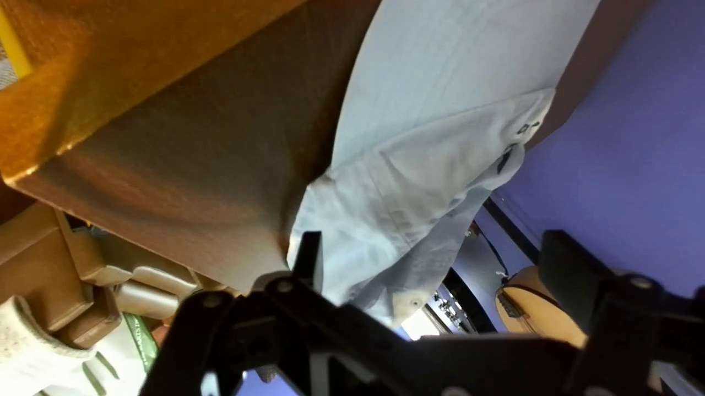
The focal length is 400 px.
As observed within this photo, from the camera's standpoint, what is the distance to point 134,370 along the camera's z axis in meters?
1.881

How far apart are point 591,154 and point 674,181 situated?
0.324 ft

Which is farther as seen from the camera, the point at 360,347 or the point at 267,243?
the point at 267,243

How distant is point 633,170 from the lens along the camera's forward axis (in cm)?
47.7

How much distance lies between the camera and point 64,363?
151.4 centimetres

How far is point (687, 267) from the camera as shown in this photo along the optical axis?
50.8cm

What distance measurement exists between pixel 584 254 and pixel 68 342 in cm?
183.3

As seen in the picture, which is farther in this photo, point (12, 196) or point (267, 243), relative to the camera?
point (12, 196)

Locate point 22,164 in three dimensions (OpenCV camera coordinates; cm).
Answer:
(-8.6, -0.9, 10.4)

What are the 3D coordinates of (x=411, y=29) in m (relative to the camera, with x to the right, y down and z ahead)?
(0.019, -0.058, 0.138)

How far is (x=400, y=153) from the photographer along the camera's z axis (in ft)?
0.551

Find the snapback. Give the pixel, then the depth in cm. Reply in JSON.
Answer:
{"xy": [380, 204], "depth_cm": 17.9}

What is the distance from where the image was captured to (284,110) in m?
0.148

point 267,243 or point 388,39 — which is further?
point 267,243

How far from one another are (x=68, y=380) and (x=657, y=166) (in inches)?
84.94

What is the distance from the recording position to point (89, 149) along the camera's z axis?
11.0 centimetres

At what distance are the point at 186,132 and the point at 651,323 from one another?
5.28 inches

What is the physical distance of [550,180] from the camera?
2.048 ft
